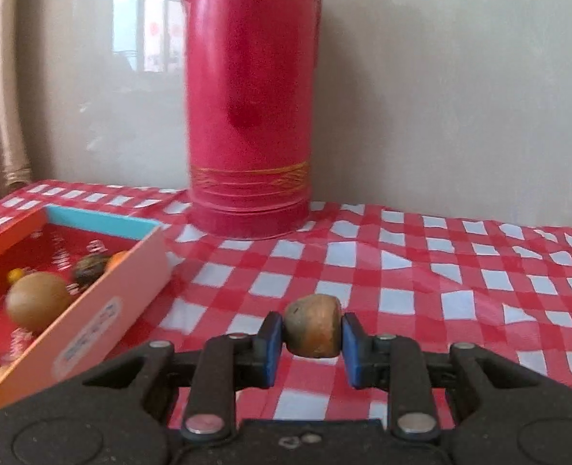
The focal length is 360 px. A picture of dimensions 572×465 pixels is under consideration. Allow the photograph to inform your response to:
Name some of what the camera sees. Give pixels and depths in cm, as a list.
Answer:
- dark nut (90, 267): 28.4 cm
- small brown-orange fruit (313, 332): 12.6 cm
- kiwi (37, 301): 22.7 cm
- fruit box (118, 295): 24.0 cm
- tall red thermos (251, 102): 32.1 cm

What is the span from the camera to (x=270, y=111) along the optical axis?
338 millimetres

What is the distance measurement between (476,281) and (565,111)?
0.965 ft

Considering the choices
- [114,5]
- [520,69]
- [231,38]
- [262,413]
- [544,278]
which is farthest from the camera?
[114,5]

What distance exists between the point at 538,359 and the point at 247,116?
0.331 meters

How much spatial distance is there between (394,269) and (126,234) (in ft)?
0.830

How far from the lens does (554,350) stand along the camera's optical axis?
21.6cm

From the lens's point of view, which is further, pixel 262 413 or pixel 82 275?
pixel 82 275

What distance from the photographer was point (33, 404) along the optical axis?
0.053 m

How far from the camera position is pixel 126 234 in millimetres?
311

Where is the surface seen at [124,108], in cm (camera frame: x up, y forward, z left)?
(20.5, 53.4, 27.3)

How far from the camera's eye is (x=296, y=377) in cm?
22.3

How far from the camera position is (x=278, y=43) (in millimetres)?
308

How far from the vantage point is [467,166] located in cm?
43.6

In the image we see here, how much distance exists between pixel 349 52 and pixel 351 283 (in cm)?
29.7

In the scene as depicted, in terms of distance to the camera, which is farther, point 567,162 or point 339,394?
point 567,162

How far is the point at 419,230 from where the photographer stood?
0.411 m

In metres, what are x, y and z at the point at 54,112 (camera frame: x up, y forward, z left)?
(0.234, 0.575, 0.462)
